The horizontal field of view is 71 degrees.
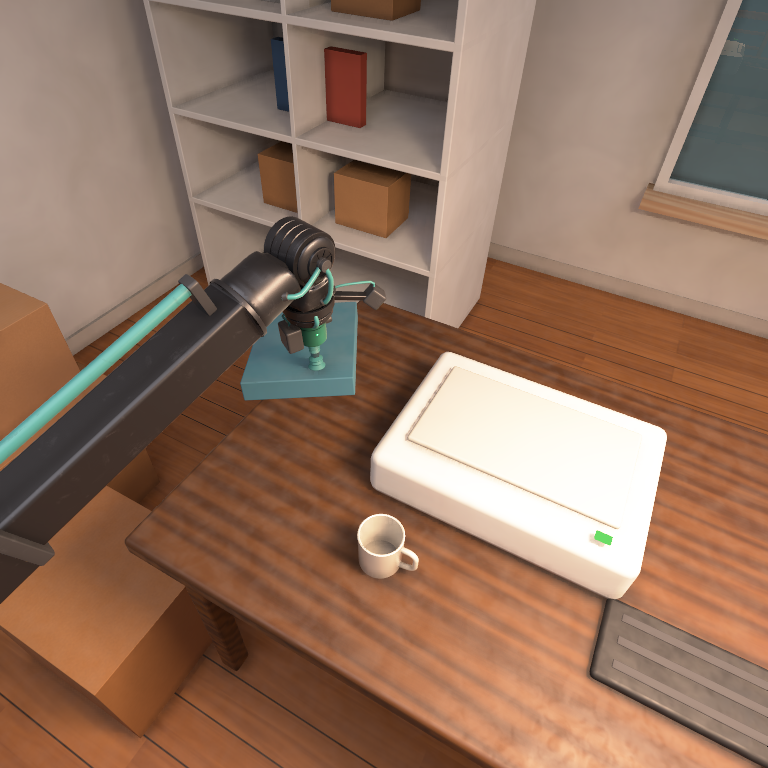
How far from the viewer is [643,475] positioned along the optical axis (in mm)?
1097

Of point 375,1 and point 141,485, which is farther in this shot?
point 141,485

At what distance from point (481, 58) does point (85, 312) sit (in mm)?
2070

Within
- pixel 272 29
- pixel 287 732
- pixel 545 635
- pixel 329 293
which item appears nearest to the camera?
pixel 329 293

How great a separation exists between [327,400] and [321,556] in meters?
0.435

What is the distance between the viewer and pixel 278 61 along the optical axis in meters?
2.179

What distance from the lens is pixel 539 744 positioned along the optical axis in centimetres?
86.7

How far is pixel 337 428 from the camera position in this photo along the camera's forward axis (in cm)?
133.0

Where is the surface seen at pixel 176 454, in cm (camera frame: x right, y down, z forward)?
(-84.4, 28.7, 220.1)

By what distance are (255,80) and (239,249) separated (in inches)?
33.25

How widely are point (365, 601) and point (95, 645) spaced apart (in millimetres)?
755

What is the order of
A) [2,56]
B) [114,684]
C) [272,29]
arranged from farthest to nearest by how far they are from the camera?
[272,29] > [2,56] > [114,684]

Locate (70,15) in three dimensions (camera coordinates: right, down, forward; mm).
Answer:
(-1201, -1412, 2072)

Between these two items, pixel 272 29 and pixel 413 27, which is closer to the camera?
pixel 413 27

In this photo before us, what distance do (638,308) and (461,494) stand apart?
2.444m

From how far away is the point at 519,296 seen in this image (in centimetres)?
308.4

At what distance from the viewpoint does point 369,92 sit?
2457mm

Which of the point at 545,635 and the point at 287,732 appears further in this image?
the point at 287,732

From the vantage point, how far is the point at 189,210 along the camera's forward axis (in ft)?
9.718

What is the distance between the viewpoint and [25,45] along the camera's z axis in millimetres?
1972

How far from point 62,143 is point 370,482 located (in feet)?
6.654

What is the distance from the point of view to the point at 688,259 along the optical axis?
9.284ft

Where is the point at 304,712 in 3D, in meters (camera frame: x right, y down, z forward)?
(-0.229, 0.945, 1.556)
